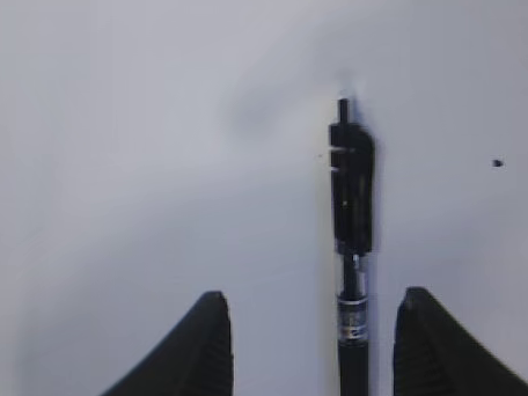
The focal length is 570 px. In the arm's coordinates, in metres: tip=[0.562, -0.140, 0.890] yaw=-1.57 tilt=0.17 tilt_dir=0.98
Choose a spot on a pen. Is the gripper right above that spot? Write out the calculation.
Pen: at (352, 146)
Going straight down, the gripper lands at: (338, 179)
Offset right in the picture ≈ 0.004 m
Offset up in the picture ≈ 0.012 m
Picture right, in the arm's axes = (cos(yaw), sin(yaw)) = (cos(-1.57), sin(-1.57)) = (0.001, -1.000)
Picture up, in the arm's axes = (-sin(yaw), cos(yaw)) = (1.000, 0.001)
Move = offset right · picture right + offset up · picture up = 0.004 · (0.001, -1.000) + 0.012 · (1.000, 0.001) = (0.012, -0.004) m
New position = tip + move = (0.562, -0.140) + (0.012, -0.004) = (0.574, -0.144) m
Length of the move = √(0.012² + (-0.004)²) = 0.013 m
Lined up (within 0.02 m)? 0.013 < 0.02, so yes
